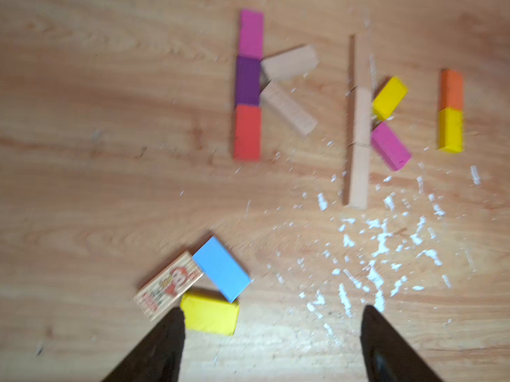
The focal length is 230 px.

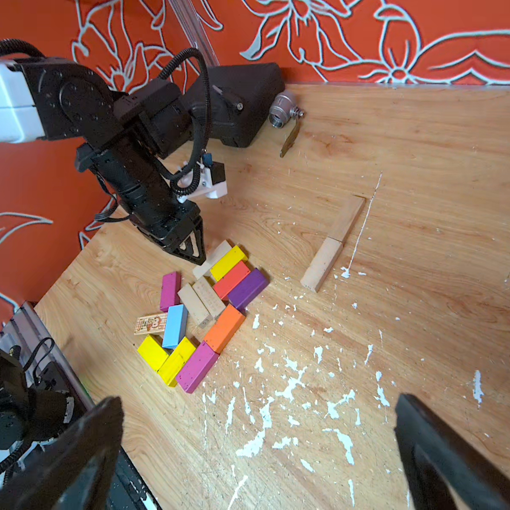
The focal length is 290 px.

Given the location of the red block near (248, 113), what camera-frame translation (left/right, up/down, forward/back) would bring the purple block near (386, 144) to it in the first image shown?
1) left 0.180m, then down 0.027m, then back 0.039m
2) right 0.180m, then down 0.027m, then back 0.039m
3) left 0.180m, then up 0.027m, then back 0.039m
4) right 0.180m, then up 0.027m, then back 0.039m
3)
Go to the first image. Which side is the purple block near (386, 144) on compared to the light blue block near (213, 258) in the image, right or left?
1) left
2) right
2)
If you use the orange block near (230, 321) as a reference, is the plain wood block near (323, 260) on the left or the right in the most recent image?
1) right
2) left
1)
